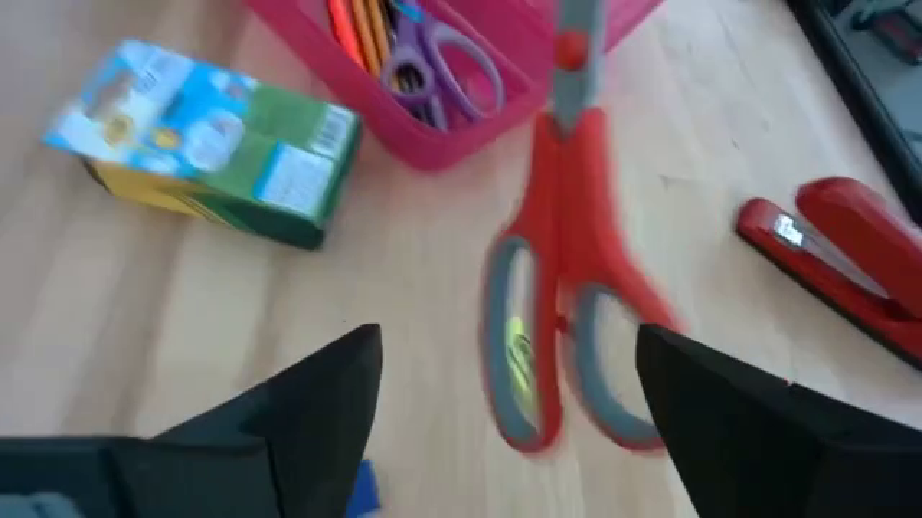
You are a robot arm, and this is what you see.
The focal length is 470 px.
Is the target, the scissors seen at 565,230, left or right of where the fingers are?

right

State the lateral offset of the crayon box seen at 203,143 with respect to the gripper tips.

left by 12.7 centimetres

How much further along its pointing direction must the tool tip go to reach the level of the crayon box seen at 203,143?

11.7 centimetres

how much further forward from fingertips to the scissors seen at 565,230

2.2 centimetres

